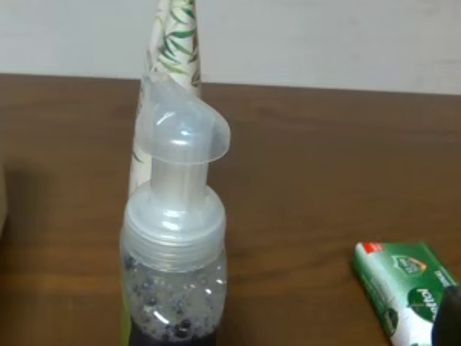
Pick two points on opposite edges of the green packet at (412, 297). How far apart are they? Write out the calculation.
Physical size ≈ 5.5 cm
Endpoints: (376, 315), (454, 278)
Apparent size = √((454 − 376)² + (315 − 278)²) = 86 px
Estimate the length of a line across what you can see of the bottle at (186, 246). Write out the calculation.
Physical size ≈ 4.0 cm
Endpoints: (121, 245), (222, 248)
Apparent size = √((222 − 121)² + (248 − 245)²) = 101 px
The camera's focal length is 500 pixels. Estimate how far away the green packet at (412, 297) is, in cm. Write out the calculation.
Depth = focal length × physical size ÷ apparent size = 500 × 5.5 ÷ 86 = 32.0 cm
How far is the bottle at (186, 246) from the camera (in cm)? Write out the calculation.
Depth = focal length × physical size ÷ apparent size = 500 × 4.0 ÷ 101 = 19.8 cm
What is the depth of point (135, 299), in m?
0.194
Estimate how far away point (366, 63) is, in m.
0.624
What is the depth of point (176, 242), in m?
0.184
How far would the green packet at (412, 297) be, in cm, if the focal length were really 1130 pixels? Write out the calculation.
Depth = focal length × physical size ÷ apparent size = 1130 × 5.5 ÷ 86 = 72.3 cm
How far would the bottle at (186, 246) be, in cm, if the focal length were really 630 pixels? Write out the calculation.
Depth = focal length × physical size ÷ apparent size = 630 × 4.0 ÷ 101 = 25.0 cm
